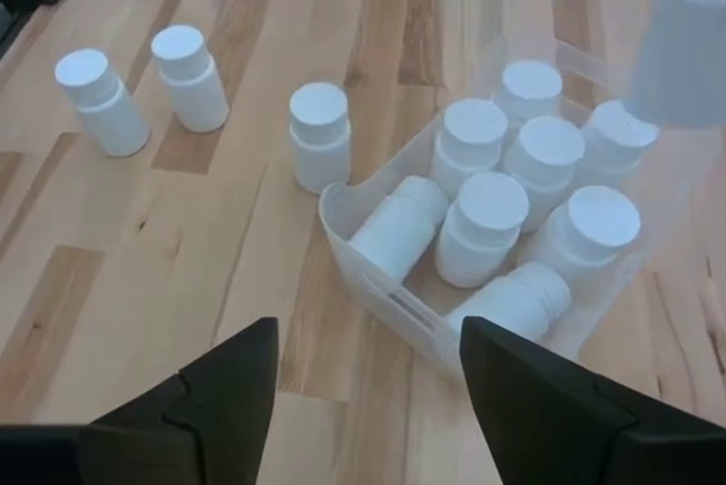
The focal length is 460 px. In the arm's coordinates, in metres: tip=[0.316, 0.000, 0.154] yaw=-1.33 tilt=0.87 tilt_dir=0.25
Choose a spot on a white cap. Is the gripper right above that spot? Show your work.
White cap: at (318, 104)
Going straight down, the gripper lands at: (352, 434)
Error right in the picture ≈ -0.019 m
Error up in the picture ≈ 0.180 m
Picture right, in the arm's axes = (cos(yaw), sin(yaw)) = (cos(-1.33), sin(-1.33)) = (0.238, -0.971)
Picture up, in the arm's axes = (-sin(yaw), cos(yaw)) = (0.971, 0.238)
Move = error right × picture right + error up × picture up = -0.019 × (0.238, -0.971) + 0.180 × (0.971, 0.238) = (0.170, 0.061) m
New position = tip + move = (0.316, 0.000) + (0.170, 0.061) = (0.486, 0.061) m
Length of the move = √(0.170² + 0.061²) = 0.181 m
Lined up (within 0.02 m)? 0.181 ≥ 0.02, so no
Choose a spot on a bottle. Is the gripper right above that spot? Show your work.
Bottle: at (90, 82)
Going straight down, the gripper lands at: (352, 434)
Error right in the picture ≈ -0.168 m
Error up in the picture ≈ 0.208 m
Picture right, in the arm's axes = (cos(yaw), sin(yaw)) = (cos(-1.33), sin(-1.33)) = (0.238, -0.971)
Picture up, in the arm's axes = (-sin(yaw), cos(yaw)) = (0.971, 0.238)
Move = error right × picture right + error up × picture up = -0.168 × (0.238, -0.971) + 0.208 × (0.971, 0.238) = (0.162, 0.213) m
New position = tip + move = (0.316, 0.000) + (0.162, 0.213) = (0.478, 0.213) m
Length of the move = √(0.162² + 0.213²) = 0.268 m
Lined up (within 0.02 m)? 0.268 ≥ 0.02, so no
